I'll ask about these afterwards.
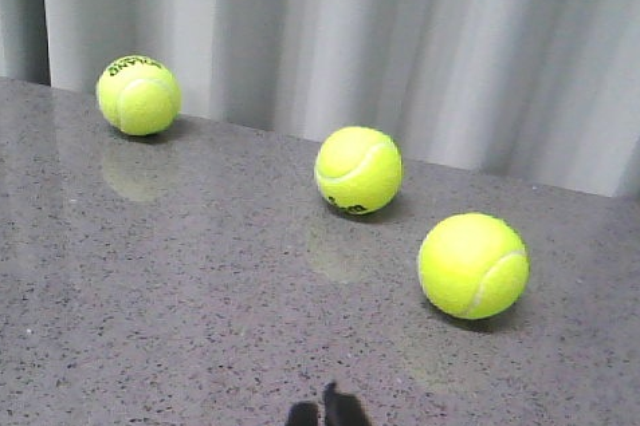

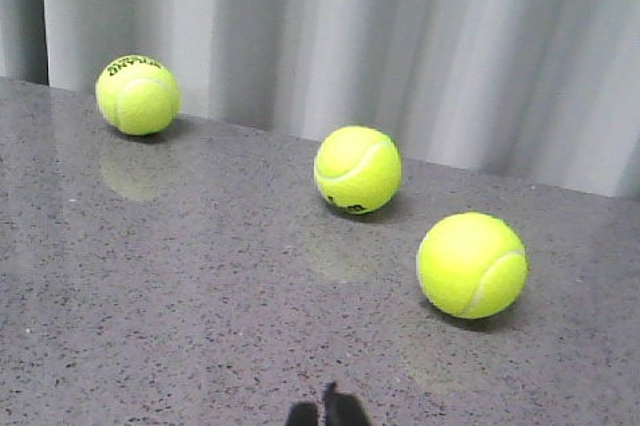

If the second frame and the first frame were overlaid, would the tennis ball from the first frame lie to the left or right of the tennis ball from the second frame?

left

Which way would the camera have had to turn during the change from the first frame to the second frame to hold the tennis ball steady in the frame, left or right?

right

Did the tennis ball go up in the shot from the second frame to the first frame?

yes

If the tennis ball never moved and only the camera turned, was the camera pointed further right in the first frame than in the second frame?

yes

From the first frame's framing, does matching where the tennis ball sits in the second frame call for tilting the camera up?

yes

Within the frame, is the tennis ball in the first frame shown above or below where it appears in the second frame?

above

